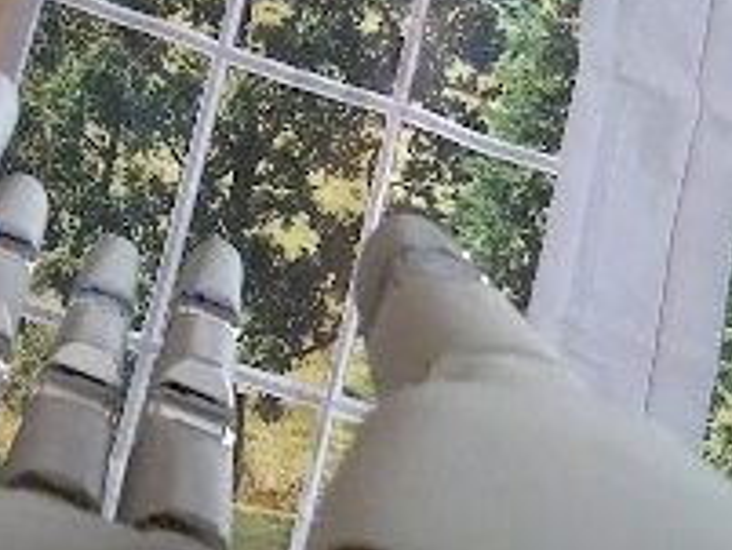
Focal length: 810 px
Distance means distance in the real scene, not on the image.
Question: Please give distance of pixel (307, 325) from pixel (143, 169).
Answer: My estimate is 14.5 centimetres.

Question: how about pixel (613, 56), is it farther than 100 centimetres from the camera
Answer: no

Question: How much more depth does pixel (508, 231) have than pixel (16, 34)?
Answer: I'd say 12.8 centimetres.

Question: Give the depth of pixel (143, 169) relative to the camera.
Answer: Pixel (143, 169) sits about 52.5 centimetres away.

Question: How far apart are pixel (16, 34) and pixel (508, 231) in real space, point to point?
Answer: The distance is about 35.9 centimetres.

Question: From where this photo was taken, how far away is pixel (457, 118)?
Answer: Estimated at 62.0 centimetres.

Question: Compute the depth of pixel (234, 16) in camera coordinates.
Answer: Close to 56.4 centimetres.

